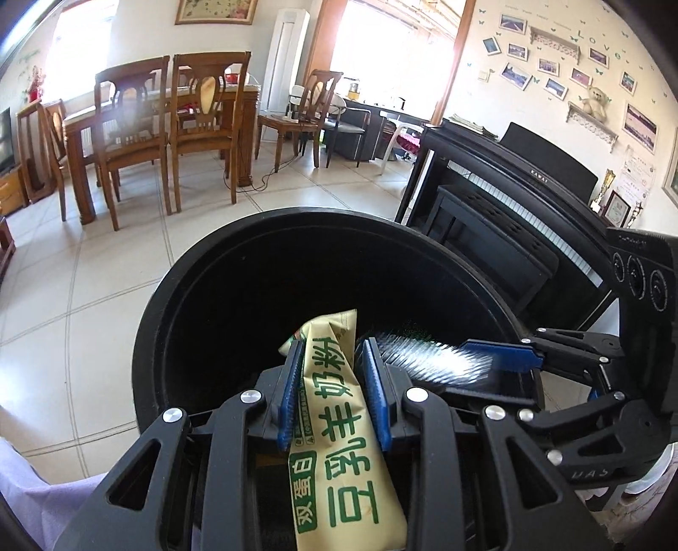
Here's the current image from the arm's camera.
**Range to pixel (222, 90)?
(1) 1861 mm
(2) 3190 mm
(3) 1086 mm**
(3) 1086 mm

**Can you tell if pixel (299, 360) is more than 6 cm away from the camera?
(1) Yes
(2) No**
(1) Yes

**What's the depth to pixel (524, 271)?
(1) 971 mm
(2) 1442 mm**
(1) 971 mm

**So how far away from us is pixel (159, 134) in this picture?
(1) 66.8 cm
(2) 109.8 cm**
(2) 109.8 cm

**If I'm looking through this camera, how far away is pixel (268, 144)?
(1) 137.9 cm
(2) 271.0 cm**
(2) 271.0 cm

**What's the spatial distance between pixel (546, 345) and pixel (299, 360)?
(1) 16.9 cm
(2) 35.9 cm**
(1) 16.9 cm

